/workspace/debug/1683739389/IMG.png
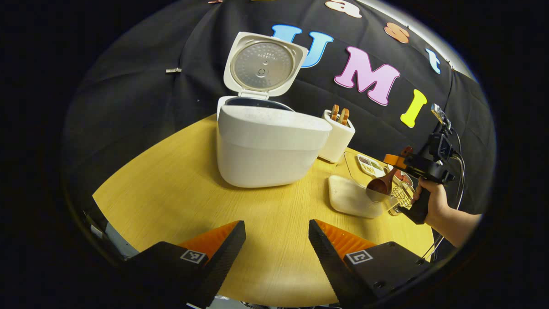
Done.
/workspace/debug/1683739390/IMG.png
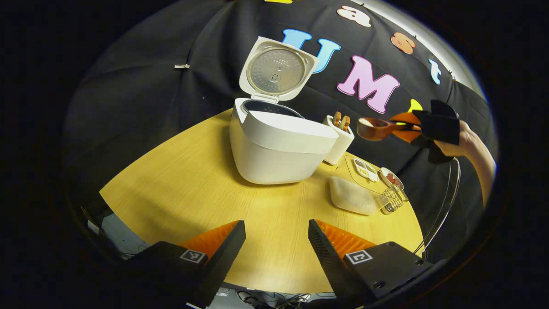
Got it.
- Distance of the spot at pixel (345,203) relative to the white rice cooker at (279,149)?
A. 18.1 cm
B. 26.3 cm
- B.
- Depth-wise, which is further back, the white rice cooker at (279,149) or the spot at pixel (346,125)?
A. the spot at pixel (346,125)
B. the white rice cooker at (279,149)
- A.
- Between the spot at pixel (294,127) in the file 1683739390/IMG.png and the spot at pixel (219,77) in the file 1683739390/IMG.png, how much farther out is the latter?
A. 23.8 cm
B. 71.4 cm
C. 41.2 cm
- C.
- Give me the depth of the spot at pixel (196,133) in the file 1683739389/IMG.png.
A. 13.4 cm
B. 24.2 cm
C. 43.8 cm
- C.
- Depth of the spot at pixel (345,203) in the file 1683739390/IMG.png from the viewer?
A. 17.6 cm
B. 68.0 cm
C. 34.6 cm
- C.
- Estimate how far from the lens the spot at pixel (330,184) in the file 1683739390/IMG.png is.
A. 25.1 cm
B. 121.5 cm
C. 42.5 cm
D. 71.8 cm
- C.
